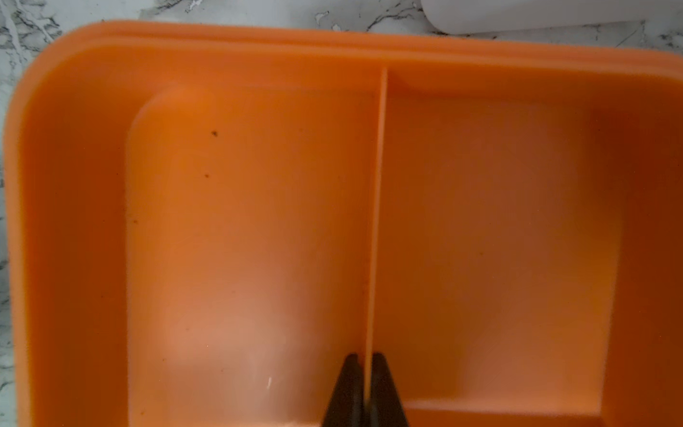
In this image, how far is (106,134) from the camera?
0.325ft

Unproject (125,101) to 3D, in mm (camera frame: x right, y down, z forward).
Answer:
(-62, -31, 97)

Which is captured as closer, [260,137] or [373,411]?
[373,411]

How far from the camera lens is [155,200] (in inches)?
4.31

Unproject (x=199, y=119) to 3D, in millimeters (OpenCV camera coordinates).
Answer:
(-44, -28, 103)

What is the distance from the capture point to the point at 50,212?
0.09 meters

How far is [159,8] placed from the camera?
0.20 meters

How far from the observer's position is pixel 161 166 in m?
0.11

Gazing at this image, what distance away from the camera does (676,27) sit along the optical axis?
169 millimetres

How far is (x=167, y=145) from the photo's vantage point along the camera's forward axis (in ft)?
0.35

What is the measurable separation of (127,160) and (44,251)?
0.103ft

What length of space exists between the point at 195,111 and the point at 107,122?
0.91 inches

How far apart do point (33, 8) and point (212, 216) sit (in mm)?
205

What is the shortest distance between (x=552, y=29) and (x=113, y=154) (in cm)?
22.3

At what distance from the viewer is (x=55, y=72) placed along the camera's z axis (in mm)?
79

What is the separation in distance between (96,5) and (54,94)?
16.4 centimetres

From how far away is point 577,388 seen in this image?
13.0 cm

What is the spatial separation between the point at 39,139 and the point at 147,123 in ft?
0.09

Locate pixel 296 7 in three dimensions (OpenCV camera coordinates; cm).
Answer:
(-2.6, -11.4, 18.7)
